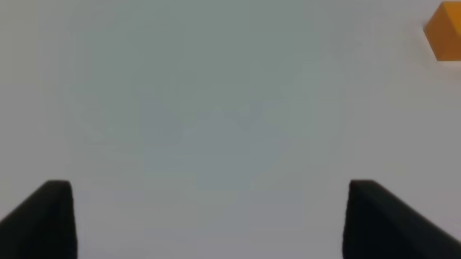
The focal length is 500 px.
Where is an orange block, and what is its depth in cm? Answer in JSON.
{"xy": [443, 27], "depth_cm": 38.4}
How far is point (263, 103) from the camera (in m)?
0.348
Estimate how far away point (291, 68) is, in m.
0.369
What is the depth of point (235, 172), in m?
0.314
